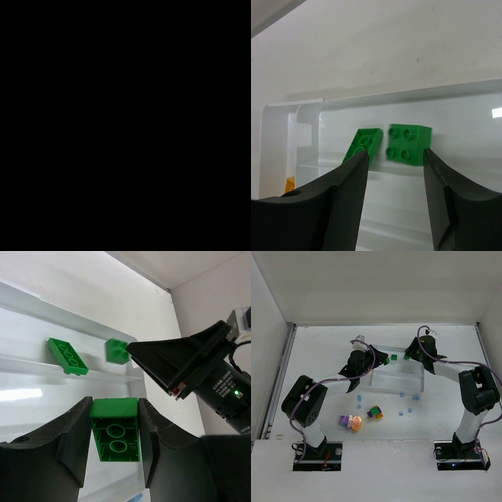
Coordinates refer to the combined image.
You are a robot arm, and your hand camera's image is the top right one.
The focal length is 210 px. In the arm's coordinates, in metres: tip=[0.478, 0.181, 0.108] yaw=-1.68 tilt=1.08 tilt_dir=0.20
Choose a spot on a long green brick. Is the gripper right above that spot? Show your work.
Long green brick: at (364, 145)
Spot straight below the gripper: (402, 153)
Offset right in the image ≈ -0.072 m
Offset up in the image ≈ 0.009 m
Image right, in the arm's axes = (cos(yaw), sin(yaw)) = (cos(-1.68), sin(-1.68)) = (-0.109, -0.994)
Image up, in the arm's axes = (-sin(yaw), cos(yaw)) = (0.994, -0.109)
Move = offset right × image right + offset up × image up = -0.072 × (-0.109, -0.994) + 0.009 × (0.994, -0.109) = (0.017, 0.071) m
Goal = tip + move = (0.478, 0.181) + (0.017, 0.071) = (0.495, 0.252) m
Length of the move = √(0.017² + 0.071²) = 0.073 m
Lined up (within 0.02 m)? 0.073 ≥ 0.02, so no
